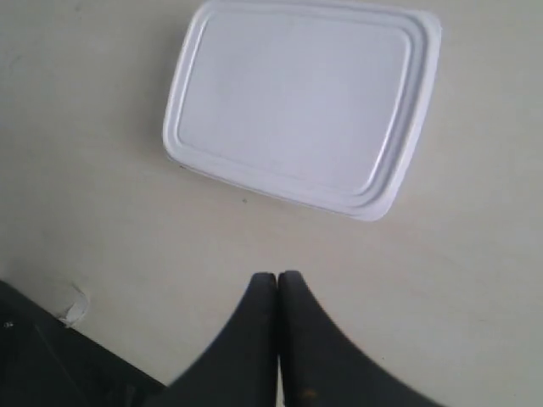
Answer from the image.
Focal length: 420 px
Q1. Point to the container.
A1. <301, 105>

